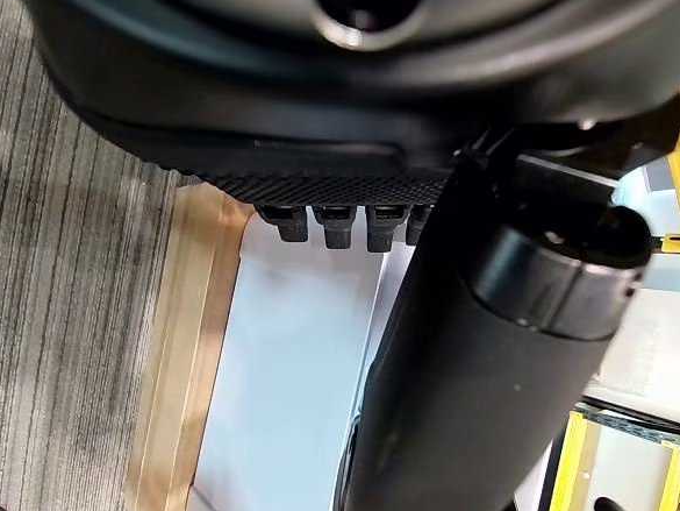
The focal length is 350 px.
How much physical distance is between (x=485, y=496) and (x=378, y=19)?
0.090m

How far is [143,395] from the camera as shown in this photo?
56.8 centimetres

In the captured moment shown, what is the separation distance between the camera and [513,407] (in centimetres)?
6.3

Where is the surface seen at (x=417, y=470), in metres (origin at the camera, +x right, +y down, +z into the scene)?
(0.017, 0.048, 0.075)

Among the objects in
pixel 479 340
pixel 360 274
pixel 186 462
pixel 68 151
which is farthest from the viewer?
pixel 68 151

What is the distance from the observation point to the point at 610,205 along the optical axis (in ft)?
0.194

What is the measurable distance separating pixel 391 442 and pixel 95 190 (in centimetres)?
60.0

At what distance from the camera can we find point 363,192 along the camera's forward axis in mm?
97

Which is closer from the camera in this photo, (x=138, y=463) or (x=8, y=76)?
(x=8, y=76)

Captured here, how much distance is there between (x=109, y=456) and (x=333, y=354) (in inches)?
20.32

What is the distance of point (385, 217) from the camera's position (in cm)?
15.0

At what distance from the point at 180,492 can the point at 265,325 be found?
0.904 ft

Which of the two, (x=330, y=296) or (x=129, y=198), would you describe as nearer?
(x=330, y=296)

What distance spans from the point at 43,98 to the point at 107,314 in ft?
0.990

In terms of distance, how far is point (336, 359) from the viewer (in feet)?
0.965

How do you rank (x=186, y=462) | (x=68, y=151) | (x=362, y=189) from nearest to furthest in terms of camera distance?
(x=362, y=189), (x=186, y=462), (x=68, y=151)

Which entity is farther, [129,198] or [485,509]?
[129,198]

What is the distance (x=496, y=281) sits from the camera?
2.22 inches

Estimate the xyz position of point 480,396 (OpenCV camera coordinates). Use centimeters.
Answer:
(2.7, 2.7, 6.4)

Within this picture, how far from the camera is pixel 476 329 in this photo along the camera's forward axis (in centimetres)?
6.0

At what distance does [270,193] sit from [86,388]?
613 mm

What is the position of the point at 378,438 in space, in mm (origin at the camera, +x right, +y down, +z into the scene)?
(9, 42, 80)

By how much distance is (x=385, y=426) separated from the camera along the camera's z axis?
78 mm
